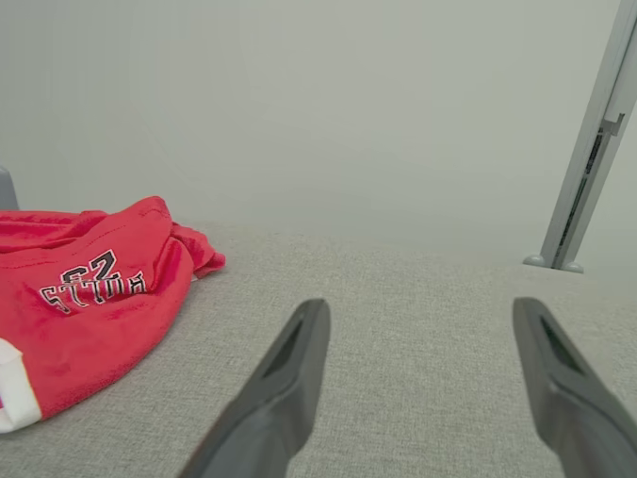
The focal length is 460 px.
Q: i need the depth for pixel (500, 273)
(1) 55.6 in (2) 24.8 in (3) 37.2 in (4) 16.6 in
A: 4
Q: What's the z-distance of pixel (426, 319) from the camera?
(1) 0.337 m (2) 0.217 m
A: 1
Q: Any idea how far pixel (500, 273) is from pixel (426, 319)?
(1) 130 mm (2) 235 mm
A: 1
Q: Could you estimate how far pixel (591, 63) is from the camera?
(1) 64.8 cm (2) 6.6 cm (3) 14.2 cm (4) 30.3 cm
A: 1
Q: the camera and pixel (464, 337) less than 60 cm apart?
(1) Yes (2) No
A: 1
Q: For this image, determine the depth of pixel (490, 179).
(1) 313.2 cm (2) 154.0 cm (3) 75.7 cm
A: 3
